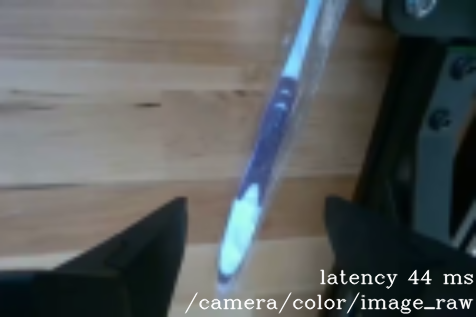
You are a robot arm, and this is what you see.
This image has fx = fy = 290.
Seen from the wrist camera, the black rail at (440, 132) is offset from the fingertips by 71 mm right.
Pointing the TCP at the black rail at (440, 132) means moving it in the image up.
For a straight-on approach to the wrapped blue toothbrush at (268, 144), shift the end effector 6 mm right and 13 mm up.
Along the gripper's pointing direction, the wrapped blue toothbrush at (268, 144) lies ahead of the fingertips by 34 mm.
